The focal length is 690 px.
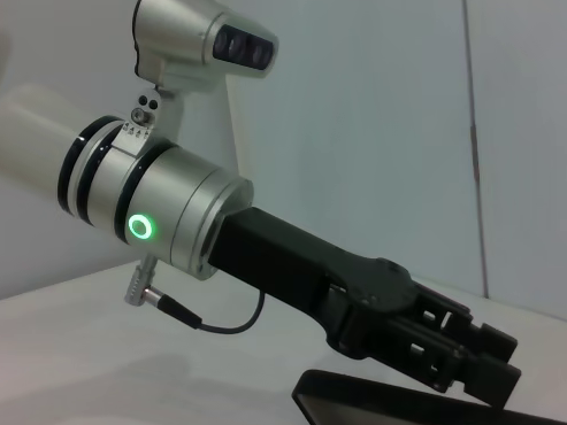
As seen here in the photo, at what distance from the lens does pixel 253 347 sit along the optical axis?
20.64 inches

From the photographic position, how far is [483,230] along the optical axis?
0.57 meters

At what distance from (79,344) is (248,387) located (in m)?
0.17

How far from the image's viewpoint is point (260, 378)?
47.8 cm

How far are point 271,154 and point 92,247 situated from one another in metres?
0.23

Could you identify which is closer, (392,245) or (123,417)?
(123,417)

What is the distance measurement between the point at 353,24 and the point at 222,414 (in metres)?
0.38

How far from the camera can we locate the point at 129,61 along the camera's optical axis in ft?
2.65

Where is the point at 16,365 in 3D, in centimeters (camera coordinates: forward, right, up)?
(53.6, -20.3, -11.7)

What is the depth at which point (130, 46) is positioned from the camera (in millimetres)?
806

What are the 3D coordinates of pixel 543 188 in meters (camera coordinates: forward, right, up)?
(0.516, 0.191, 0.017)

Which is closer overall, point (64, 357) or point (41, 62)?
point (64, 357)

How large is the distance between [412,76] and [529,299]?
206mm

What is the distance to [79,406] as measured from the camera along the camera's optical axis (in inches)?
18.38

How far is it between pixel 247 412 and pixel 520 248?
0.823ft

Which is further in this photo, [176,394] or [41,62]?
[41,62]

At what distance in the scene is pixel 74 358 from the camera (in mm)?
536

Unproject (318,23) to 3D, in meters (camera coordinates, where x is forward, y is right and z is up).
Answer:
(0.689, 0.034, 0.188)

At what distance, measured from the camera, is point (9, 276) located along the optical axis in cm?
75.5

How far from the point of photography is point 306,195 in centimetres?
73.8

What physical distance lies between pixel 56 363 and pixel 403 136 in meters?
0.34
